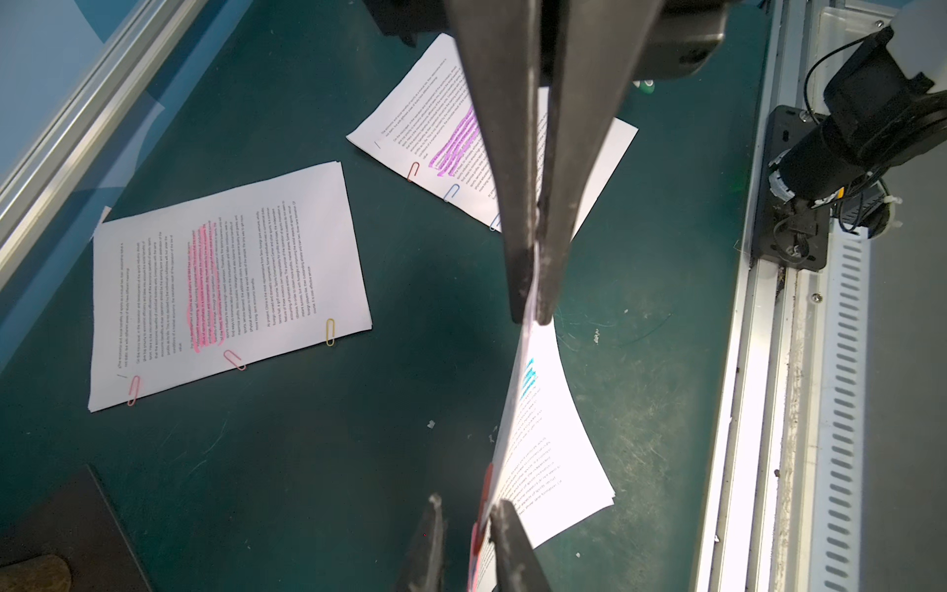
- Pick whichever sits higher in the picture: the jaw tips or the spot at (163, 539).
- the jaw tips
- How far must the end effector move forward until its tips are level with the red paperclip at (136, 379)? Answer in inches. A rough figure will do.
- 9 inches
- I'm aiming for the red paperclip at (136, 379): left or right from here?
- left
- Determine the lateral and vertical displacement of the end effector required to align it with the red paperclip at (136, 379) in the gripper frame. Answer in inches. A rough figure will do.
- left: 13 inches; down: 4 inches
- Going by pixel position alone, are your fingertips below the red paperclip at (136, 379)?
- yes
